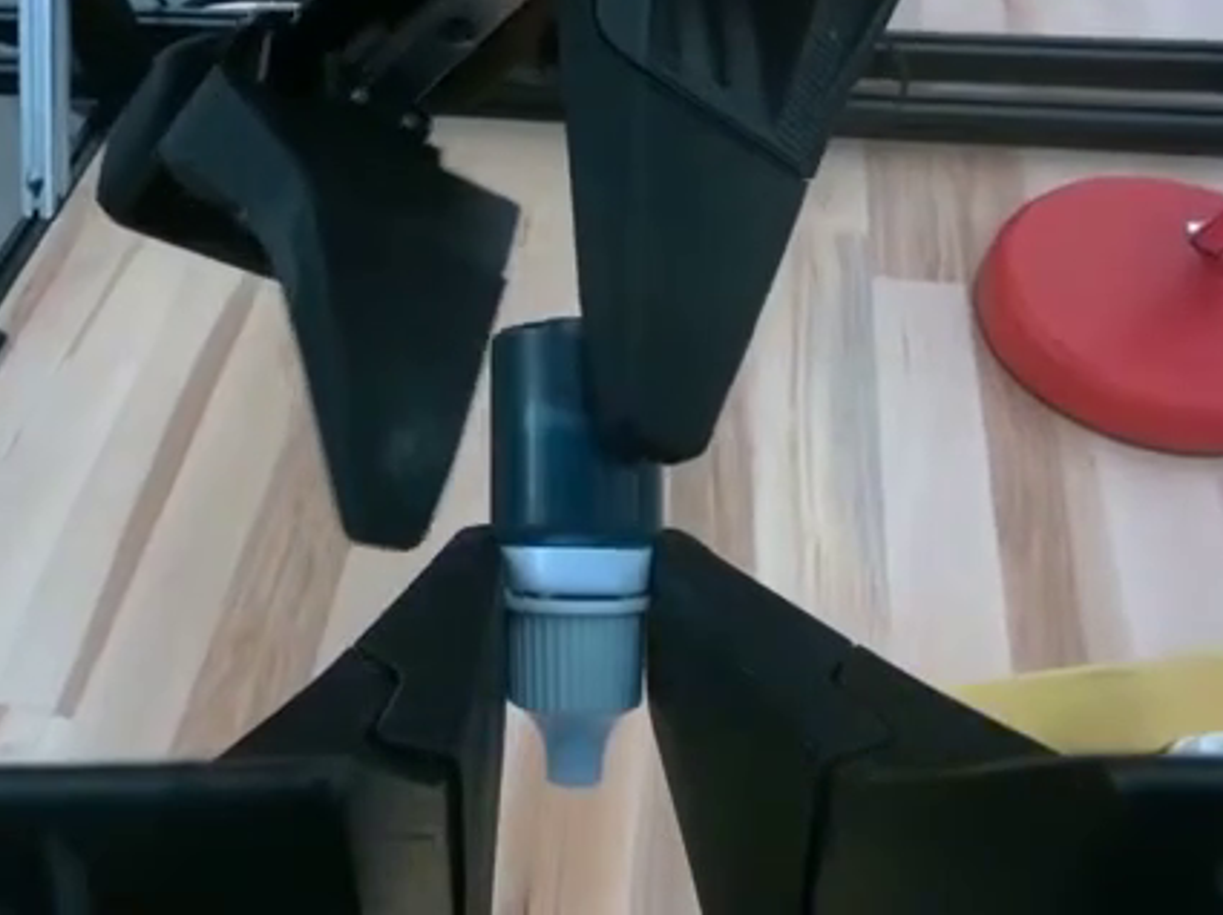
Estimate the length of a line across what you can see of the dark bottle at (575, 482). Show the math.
Real size ≈ 5.0 cm
Endpoints: (575, 320), (575, 784)
Apparent size = 784 - 320 = 464 px
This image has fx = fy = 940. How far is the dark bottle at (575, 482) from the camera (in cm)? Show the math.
Depth = focal length · real size / apparent size = 940 · 5.0 / 464 = 10.1 cm
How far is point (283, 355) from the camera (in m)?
0.467
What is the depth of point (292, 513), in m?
0.412
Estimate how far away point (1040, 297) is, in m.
0.412
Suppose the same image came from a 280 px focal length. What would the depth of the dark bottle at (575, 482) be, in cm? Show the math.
Depth = focal length · real size / apparent size = 280 · 5.0 / 464 = 3.0 cm
